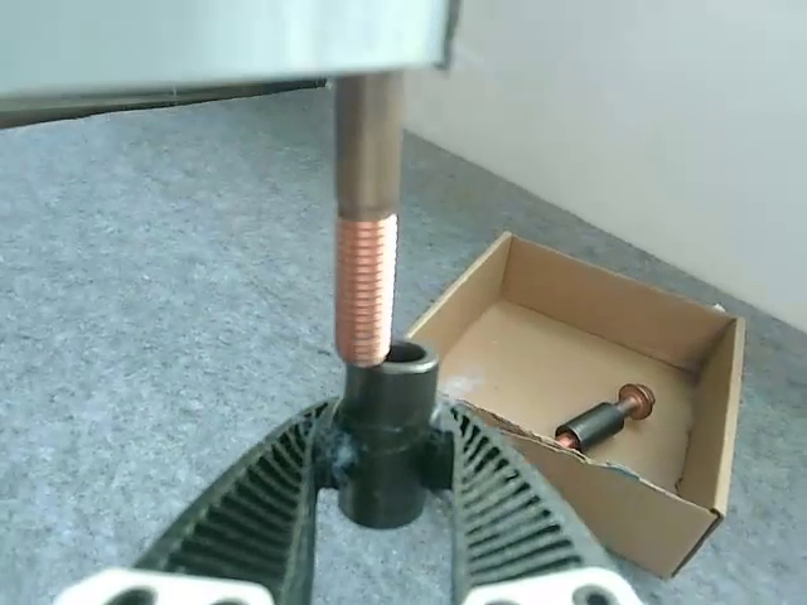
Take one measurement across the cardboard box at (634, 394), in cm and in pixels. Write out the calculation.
Actual size ~ 17.9 cm
Endpoints: (487, 252), (728, 485)
Size in the image = sqrt((728 - 487)**2 + (485 - 252)**2) = 335 px
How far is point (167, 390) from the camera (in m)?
0.30
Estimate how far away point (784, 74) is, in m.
0.38
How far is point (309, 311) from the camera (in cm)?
36.5
